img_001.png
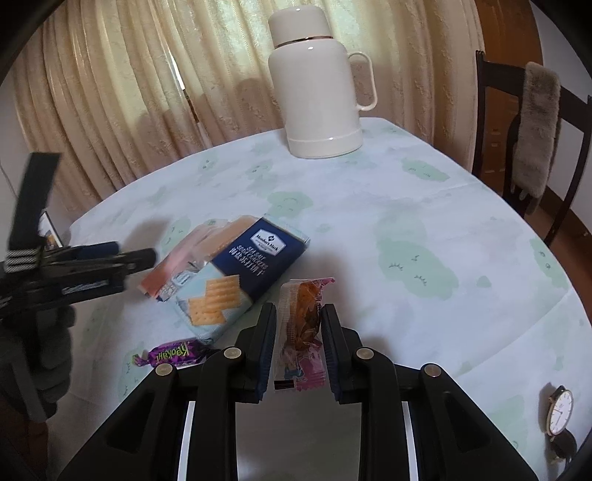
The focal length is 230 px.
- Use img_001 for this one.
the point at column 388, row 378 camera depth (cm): 6.1
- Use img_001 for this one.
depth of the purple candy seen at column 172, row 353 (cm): 13.4
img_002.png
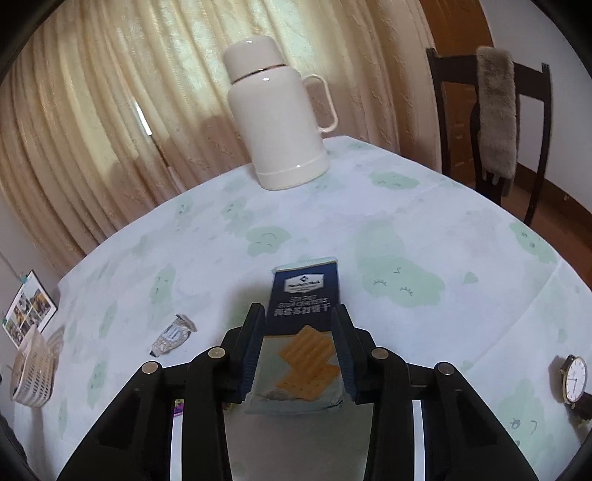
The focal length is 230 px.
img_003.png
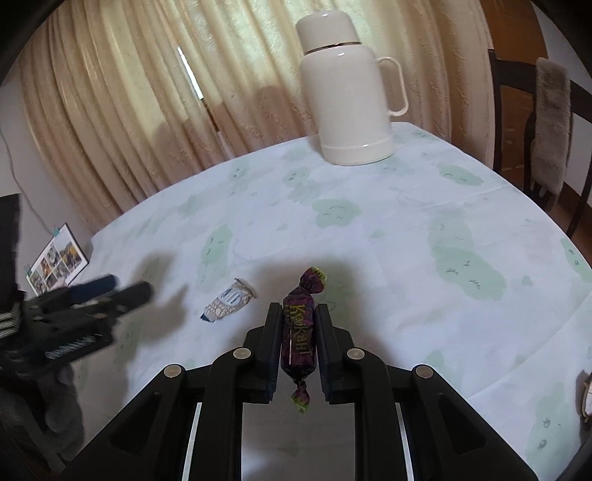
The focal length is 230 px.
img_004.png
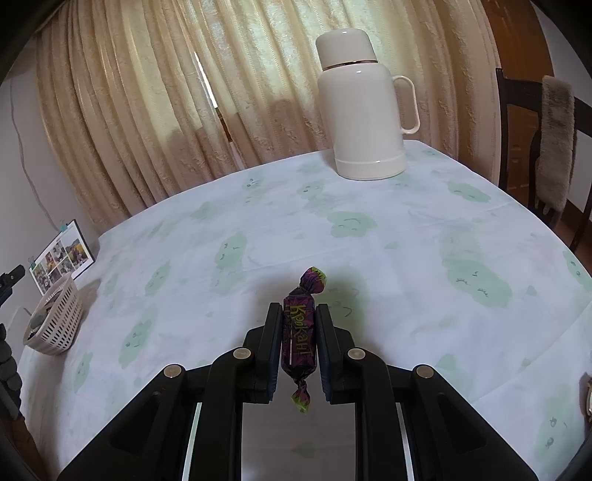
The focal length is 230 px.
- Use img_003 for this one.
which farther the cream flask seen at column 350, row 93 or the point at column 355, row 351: cream flask seen at column 350, row 93
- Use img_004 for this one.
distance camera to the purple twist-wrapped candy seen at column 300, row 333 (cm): 10.5
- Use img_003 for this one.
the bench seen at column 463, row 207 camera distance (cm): 18.6
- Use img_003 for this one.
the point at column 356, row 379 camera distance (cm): 6.9
